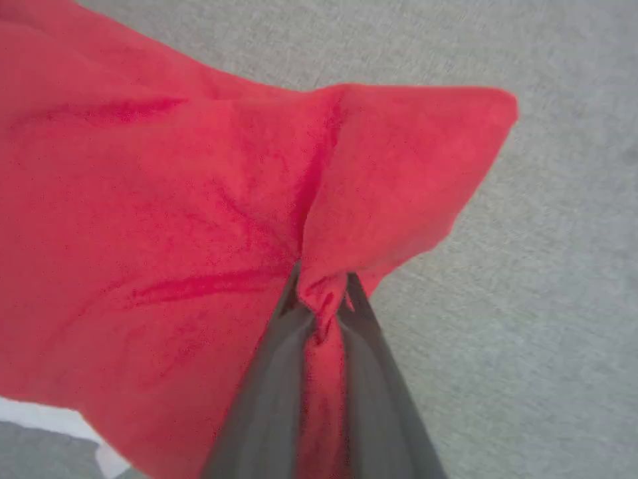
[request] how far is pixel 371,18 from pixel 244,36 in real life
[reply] They're about 2.5 inches apart.
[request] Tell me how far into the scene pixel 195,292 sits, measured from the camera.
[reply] It's about 4.6 inches away.
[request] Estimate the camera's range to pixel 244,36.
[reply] I'd say 6.1 inches.
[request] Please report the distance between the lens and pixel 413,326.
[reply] Estimated at 5.4 inches.
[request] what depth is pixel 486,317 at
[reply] It's roughly 5.4 inches from the lens.
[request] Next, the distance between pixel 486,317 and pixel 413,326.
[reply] approx 1.2 inches
